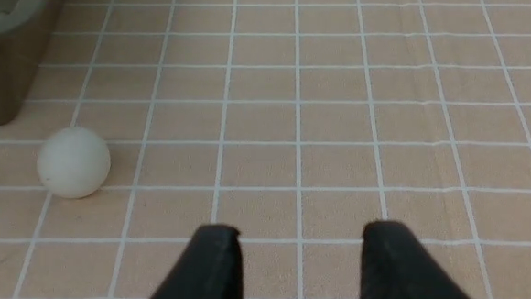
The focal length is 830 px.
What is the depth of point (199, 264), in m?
0.101
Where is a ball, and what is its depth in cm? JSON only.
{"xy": [72, 155], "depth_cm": 46.2}
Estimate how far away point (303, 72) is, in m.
0.579
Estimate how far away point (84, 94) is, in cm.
55.9
